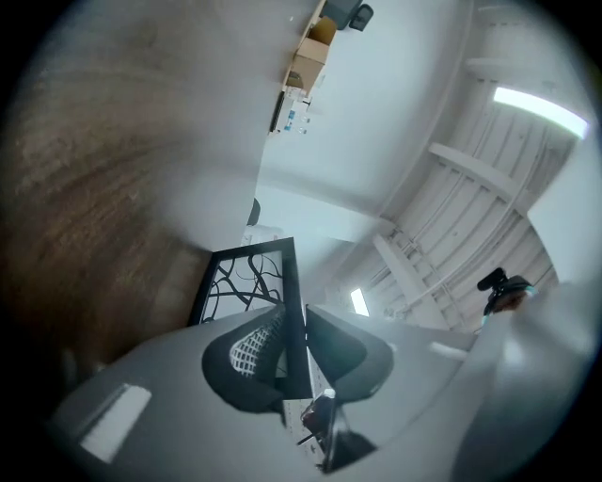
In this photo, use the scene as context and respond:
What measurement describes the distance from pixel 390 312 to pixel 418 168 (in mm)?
1792

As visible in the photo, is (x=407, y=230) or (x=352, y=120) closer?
(x=352, y=120)

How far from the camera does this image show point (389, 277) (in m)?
1.97

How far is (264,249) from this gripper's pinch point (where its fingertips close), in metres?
0.08

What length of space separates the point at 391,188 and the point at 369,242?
0.89 metres

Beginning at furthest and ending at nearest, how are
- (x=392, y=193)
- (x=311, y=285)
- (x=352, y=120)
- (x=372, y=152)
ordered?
(x=311, y=285), (x=392, y=193), (x=372, y=152), (x=352, y=120)

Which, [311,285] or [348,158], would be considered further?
[311,285]

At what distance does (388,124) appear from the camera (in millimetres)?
1134

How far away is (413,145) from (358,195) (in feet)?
3.16

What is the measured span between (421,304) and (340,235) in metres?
1.37

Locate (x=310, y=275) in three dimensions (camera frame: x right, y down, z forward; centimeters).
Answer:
(23.0, 74.4, 297.4)

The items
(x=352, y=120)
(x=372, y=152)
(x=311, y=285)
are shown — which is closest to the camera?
(x=352, y=120)

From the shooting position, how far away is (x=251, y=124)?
0.733 feet

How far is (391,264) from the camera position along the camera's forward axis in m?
1.64

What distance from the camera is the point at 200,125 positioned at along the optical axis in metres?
0.08

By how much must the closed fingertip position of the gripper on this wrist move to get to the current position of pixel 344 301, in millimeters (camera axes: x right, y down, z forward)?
(939, 1248, 2699)

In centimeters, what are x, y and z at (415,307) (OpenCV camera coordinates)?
(137.2, 79.8, 133.0)

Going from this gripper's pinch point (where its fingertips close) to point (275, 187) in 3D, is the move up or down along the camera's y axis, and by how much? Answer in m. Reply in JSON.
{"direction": "up", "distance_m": 0.607}

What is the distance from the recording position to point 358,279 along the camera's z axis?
2.58 m

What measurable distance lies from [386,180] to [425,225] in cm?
78.1

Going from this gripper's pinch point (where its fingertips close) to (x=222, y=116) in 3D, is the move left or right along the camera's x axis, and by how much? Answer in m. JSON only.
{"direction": "left", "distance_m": 0.086}

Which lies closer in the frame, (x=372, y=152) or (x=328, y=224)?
(x=372, y=152)

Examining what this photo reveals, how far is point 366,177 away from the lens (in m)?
1.58

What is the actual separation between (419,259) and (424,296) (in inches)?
22.89

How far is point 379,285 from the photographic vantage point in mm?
2117

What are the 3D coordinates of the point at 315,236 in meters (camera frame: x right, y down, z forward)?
(0.248, -0.060, 2.261)

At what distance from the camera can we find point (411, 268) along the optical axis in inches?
59.76
